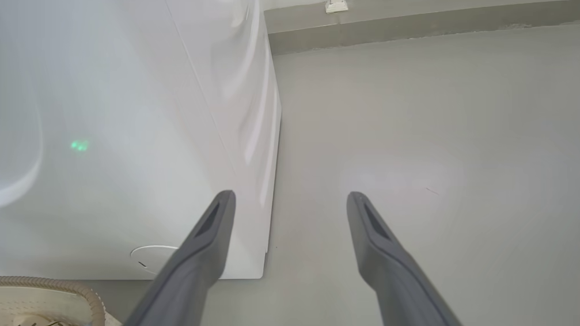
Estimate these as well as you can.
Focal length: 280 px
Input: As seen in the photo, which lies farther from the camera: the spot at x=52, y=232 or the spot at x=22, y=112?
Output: It's the spot at x=52, y=232.
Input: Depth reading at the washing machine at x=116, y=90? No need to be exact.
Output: The washing machine at x=116, y=90 sits about 16 centimeters away.
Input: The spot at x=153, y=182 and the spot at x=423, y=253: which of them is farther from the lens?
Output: the spot at x=423, y=253
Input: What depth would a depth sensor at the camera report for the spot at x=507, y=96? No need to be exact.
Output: Its depth is about 60 centimeters.
